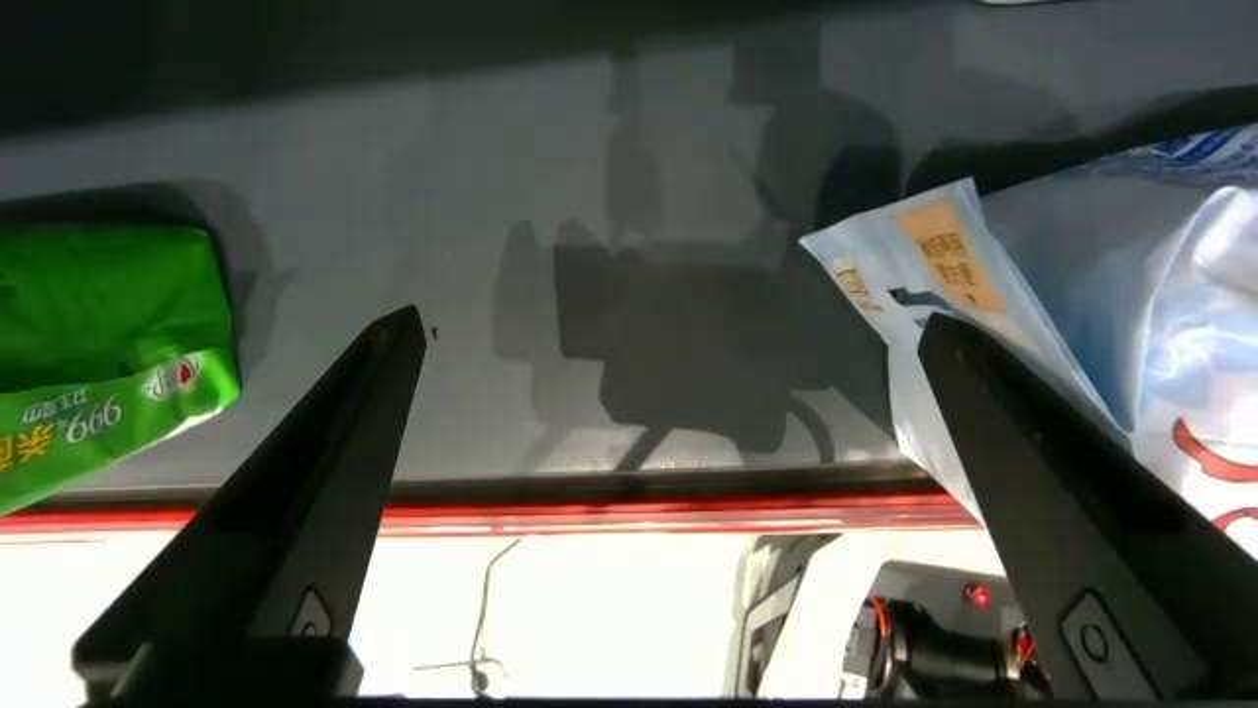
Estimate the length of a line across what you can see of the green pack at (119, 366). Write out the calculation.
Physical size ≈ 6.7 cm
Endpoints: (119, 229), (119, 459)
Apparent size = 459 - 229 = 230 px
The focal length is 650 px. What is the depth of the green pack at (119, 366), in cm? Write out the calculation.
Depth = focal length * physical size / apparent size = 650 * 6.7 / 230 = 18.9 cm
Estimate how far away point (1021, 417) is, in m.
0.097
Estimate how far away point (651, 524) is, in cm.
20.5
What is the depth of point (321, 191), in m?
0.216
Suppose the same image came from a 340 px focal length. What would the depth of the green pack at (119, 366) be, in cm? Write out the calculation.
Depth = focal length * physical size / apparent size = 340 * 6.7 / 230 = 9.9 cm
